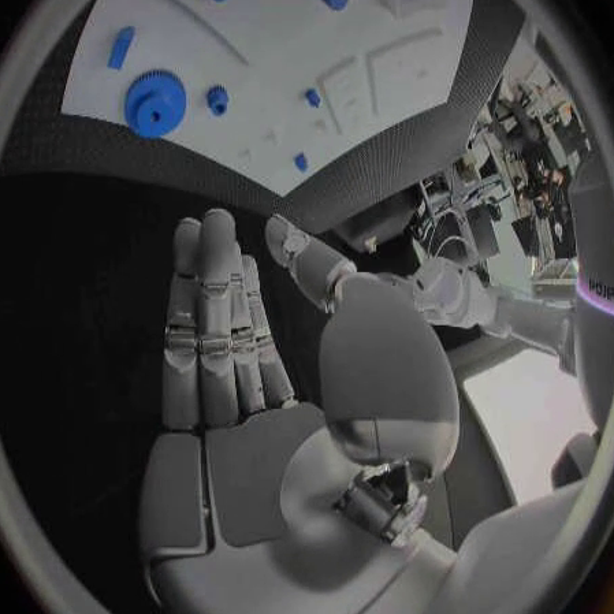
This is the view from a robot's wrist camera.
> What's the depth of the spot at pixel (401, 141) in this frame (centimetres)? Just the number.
32.3
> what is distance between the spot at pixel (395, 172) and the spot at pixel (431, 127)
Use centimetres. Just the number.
19.1
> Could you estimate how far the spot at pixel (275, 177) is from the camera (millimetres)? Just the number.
309
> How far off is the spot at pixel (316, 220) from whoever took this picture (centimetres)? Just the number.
65.1
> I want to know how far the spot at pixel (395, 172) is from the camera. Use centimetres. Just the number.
47.5
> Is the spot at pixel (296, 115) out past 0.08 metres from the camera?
Yes.
